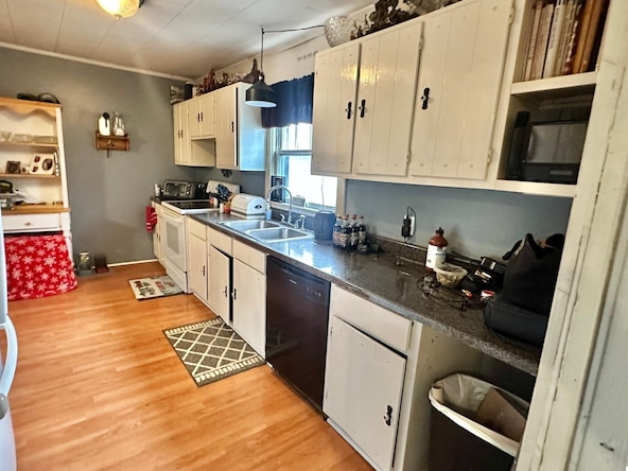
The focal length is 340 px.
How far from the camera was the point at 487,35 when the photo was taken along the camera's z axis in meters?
1.34

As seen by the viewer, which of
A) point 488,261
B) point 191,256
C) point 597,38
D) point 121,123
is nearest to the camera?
point 597,38

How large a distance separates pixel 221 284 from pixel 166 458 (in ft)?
4.49

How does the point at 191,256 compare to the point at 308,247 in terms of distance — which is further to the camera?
the point at 191,256

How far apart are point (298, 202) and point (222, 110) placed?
1.22 m

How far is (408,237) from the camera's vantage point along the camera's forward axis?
6.66ft

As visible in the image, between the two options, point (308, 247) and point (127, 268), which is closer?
point (308, 247)

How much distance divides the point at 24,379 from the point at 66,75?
10.5ft

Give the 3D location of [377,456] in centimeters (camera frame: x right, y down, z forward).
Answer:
(28, 100, 155)

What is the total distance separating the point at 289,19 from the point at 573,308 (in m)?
2.59

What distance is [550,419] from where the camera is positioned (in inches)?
22.2

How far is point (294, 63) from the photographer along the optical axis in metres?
2.86

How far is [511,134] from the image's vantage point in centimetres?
135

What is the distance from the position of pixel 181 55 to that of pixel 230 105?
87 cm

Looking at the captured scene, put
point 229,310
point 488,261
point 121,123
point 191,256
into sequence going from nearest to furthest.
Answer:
point 488,261, point 229,310, point 191,256, point 121,123

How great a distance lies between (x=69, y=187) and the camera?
390 cm

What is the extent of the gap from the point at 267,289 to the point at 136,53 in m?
2.93

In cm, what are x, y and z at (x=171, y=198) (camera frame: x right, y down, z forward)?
(-177, -45, 418)

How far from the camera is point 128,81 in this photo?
4.02 metres

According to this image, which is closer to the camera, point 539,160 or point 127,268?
point 539,160

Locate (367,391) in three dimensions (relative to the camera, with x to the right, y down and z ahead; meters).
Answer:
(0.24, 0.71, 1.56)

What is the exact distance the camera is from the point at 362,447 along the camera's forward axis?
163 centimetres

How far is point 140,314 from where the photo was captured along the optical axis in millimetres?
3082
